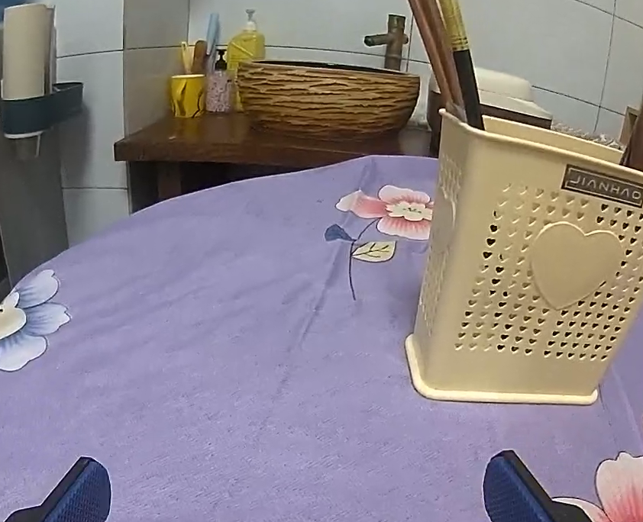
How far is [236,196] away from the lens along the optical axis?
0.527 metres

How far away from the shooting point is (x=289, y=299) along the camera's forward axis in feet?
1.121

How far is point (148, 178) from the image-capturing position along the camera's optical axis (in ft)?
3.217

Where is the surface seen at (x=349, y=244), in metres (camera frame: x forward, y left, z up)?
(0.431, -0.026, 0.015)

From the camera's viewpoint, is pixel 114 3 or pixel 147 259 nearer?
pixel 147 259

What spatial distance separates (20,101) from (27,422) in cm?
65.5

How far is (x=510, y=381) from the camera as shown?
26.0 centimetres

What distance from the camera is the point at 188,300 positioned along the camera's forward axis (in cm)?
32.9

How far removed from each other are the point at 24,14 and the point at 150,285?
0.596 meters

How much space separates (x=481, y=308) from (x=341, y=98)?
666mm

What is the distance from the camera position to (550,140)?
0.254m

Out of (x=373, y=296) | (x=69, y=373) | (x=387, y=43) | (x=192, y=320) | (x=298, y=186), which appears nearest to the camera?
(x=69, y=373)

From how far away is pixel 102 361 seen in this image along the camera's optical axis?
0.260 m

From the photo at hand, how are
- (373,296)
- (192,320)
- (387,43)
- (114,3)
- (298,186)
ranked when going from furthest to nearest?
(387,43)
(114,3)
(298,186)
(373,296)
(192,320)

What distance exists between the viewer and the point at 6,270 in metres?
0.743

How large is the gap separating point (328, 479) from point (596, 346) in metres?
0.180

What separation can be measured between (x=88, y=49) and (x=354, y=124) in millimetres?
558

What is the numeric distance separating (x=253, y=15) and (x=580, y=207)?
1159 millimetres

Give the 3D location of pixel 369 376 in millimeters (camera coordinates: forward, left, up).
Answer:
(275, -29, -69)

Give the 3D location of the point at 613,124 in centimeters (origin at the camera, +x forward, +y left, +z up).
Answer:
(118.9, -88.5, 44.6)

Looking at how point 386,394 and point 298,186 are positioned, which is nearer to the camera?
point 386,394

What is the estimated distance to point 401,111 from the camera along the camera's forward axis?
0.896 meters

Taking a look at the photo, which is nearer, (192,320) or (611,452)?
(611,452)
